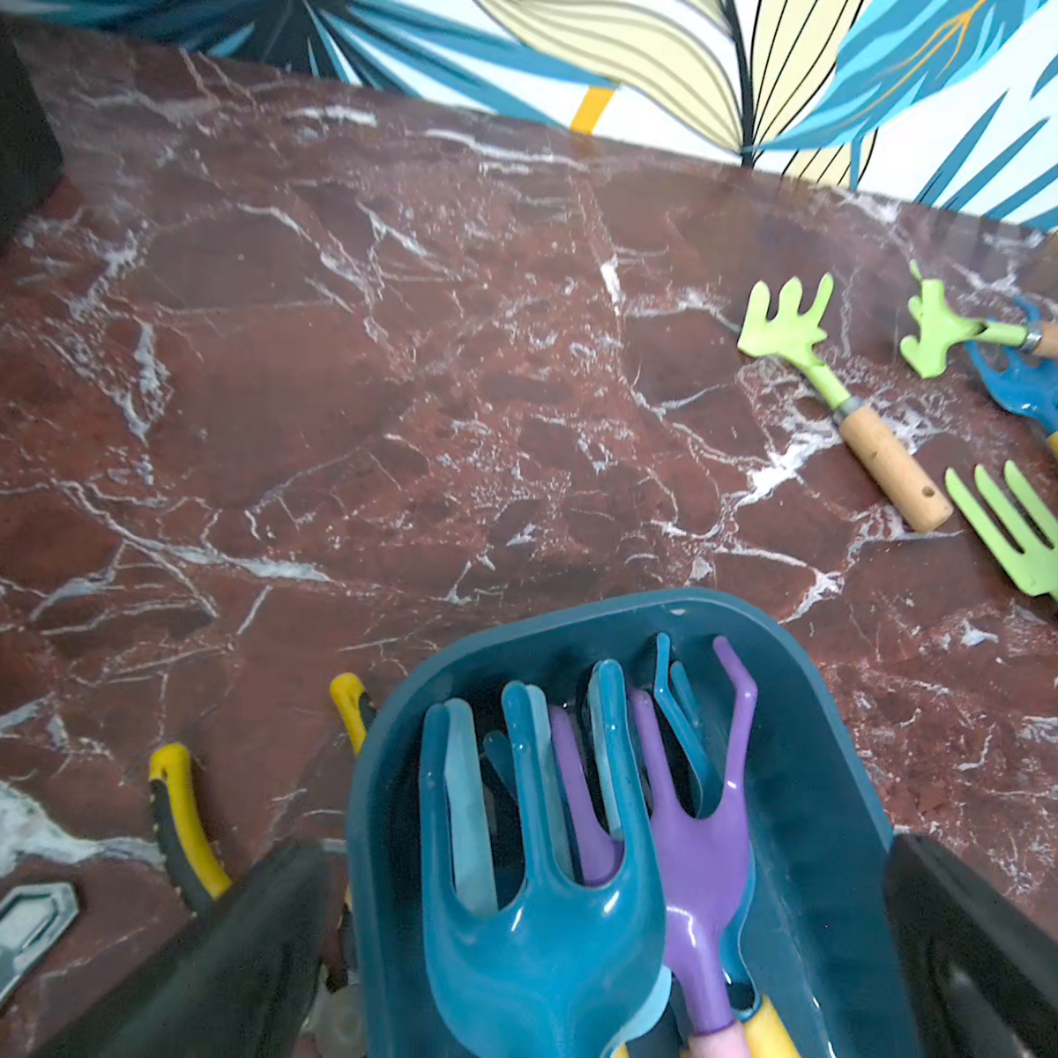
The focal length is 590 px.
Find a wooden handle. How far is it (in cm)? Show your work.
Pixel: (867, 435)
Edges: (851, 414), (939, 525)
Size in the image = √((939 − 851)² + (525 − 414)²) = 142 px
True size ≈ 8.0 cm
Depth = focal length × true size ÷ size in the image = 590 × 8.0 ÷ 142 = 33.2 cm
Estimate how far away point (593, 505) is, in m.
0.311
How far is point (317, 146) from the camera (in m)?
0.388
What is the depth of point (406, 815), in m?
0.192
